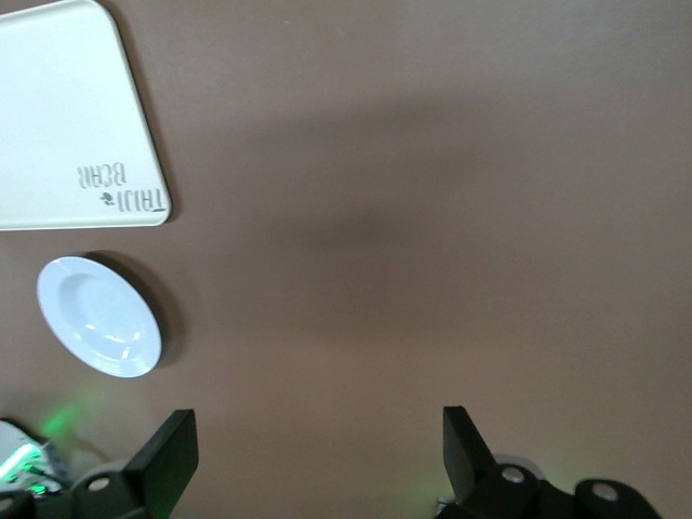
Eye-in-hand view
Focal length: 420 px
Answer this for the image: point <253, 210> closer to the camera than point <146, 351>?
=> Yep.
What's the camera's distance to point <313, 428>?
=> 661 millimetres, roughly.
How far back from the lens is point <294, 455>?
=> Point <294, 455> sits about 704 millimetres away.
